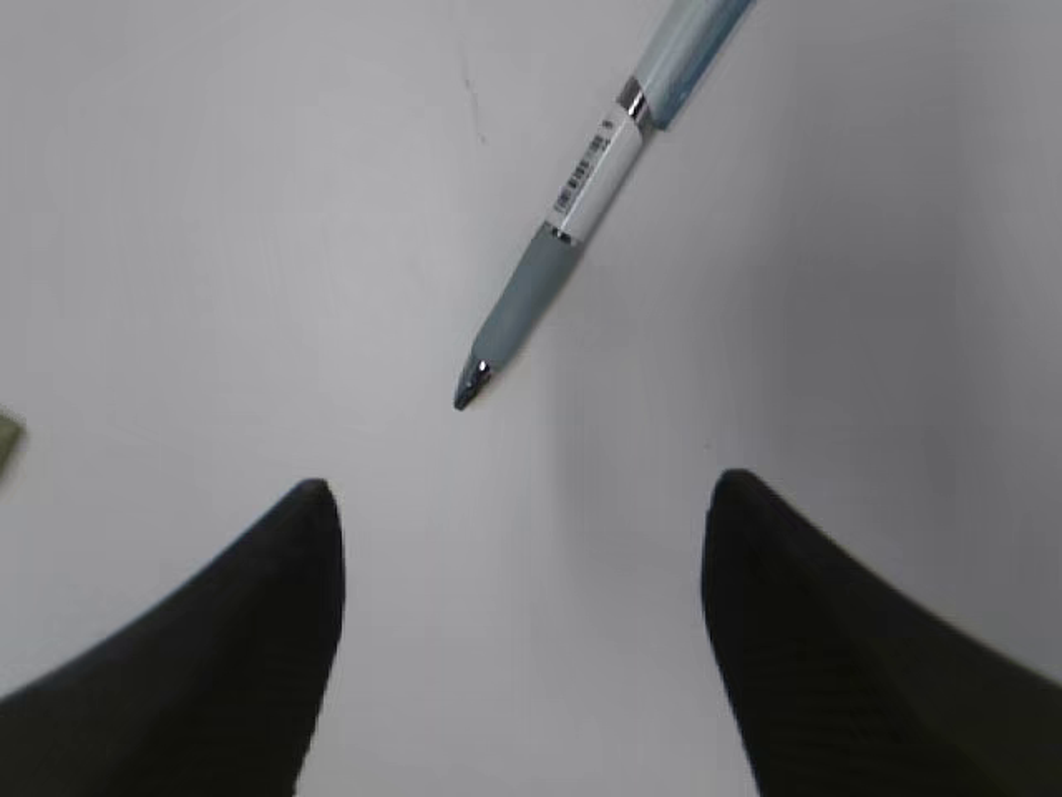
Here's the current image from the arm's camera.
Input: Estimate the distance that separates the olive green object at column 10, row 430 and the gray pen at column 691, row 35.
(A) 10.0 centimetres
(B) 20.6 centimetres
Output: B
